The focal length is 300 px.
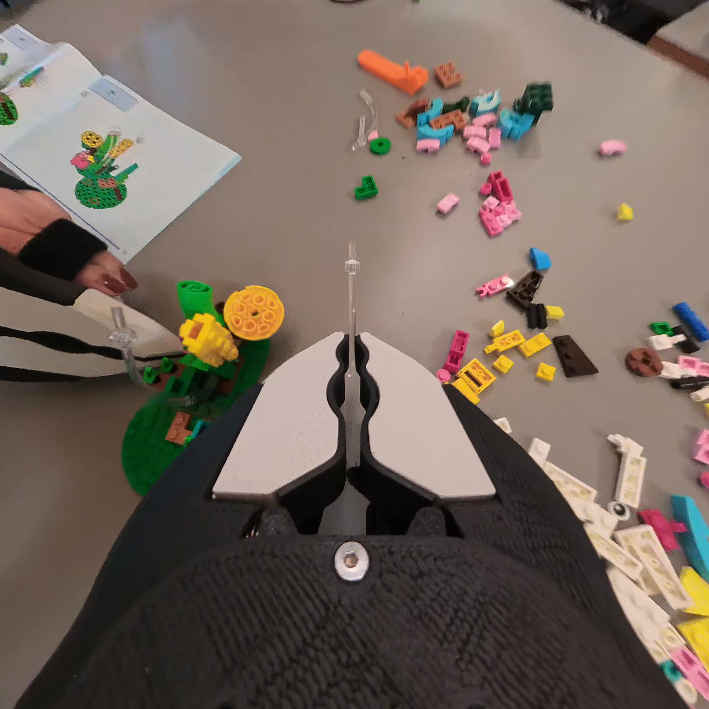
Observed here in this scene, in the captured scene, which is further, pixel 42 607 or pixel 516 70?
pixel 516 70

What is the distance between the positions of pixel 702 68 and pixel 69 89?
0.55 metres

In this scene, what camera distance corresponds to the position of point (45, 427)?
0.605 ft

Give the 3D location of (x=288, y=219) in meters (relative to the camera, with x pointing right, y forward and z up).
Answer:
(-0.049, 0.221, 0.100)

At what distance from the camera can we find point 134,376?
173mm

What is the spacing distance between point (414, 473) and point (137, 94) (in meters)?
0.40

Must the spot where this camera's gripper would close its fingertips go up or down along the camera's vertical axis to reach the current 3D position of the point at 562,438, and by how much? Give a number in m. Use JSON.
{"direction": "down", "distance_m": 0.052}

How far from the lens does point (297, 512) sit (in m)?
0.07

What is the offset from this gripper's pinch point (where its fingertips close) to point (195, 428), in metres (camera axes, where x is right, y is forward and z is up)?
(-0.085, 0.016, -0.048)

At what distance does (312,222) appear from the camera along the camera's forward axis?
217 mm

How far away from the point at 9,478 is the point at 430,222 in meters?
0.31

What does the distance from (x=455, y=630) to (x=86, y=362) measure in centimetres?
21.0

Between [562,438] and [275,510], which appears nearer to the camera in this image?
[275,510]

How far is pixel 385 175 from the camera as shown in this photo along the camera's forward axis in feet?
0.74

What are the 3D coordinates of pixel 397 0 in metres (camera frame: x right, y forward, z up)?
(0.043, 0.297, 0.353)

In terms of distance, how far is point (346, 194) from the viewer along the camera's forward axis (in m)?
0.22

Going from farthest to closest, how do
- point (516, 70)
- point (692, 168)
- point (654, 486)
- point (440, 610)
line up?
point (516, 70)
point (692, 168)
point (654, 486)
point (440, 610)

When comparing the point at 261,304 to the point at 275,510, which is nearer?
the point at 275,510

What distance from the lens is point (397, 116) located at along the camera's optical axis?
241mm

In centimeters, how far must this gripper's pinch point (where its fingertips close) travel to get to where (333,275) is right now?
7.4

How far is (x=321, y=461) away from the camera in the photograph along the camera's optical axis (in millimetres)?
71

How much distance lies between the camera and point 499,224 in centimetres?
19.7

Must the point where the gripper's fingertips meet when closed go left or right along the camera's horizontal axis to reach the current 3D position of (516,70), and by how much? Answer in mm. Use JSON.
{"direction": "right", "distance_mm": 137}

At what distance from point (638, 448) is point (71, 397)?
32.5cm

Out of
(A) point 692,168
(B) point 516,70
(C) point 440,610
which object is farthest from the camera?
(B) point 516,70

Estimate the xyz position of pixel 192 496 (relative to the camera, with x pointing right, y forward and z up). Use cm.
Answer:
(-3.5, 6.4, -3.0)

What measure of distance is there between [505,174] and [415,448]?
229 mm
